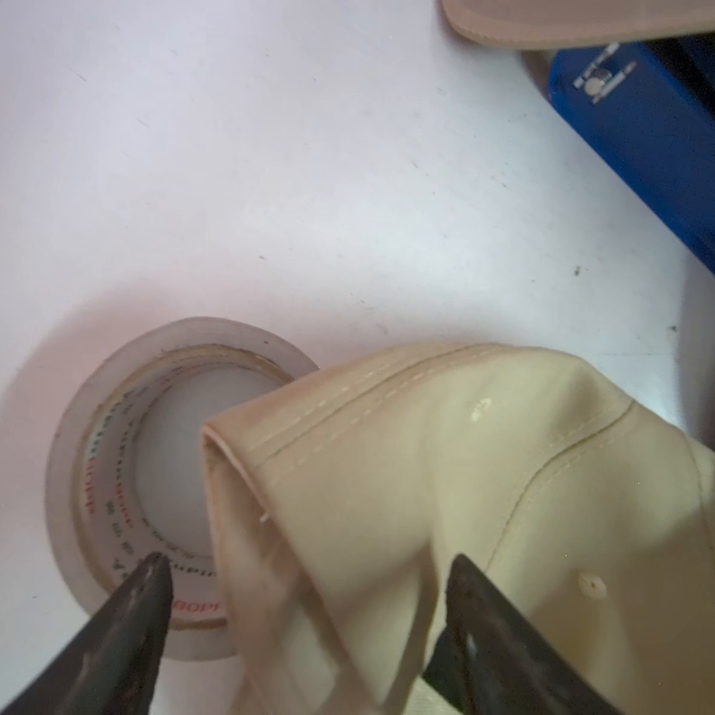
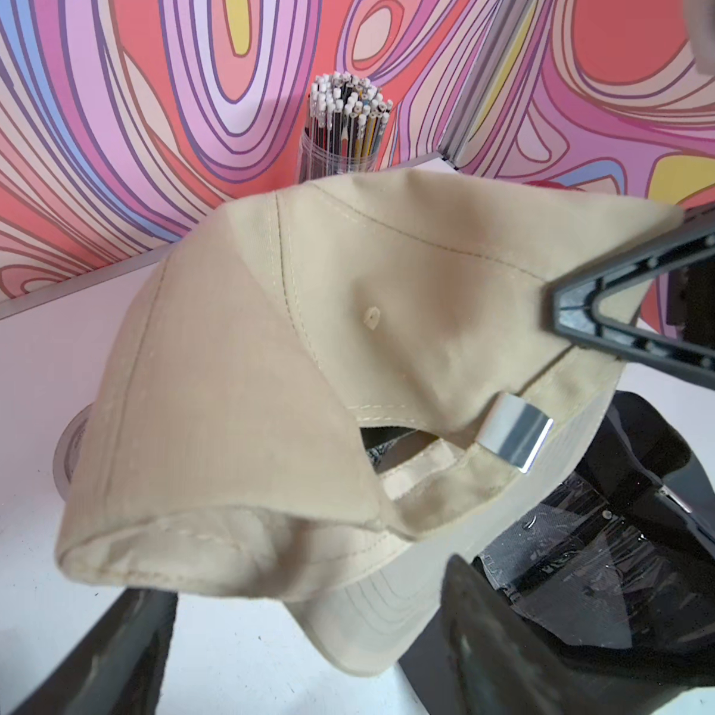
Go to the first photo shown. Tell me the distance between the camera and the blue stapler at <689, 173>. It's roughly 18.1 centimetres from the lens.
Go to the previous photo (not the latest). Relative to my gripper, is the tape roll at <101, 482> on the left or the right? Pretty sure it's left.
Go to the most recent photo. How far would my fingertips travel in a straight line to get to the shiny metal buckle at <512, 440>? The shiny metal buckle at <512, 440> is 9.1 centimetres away.
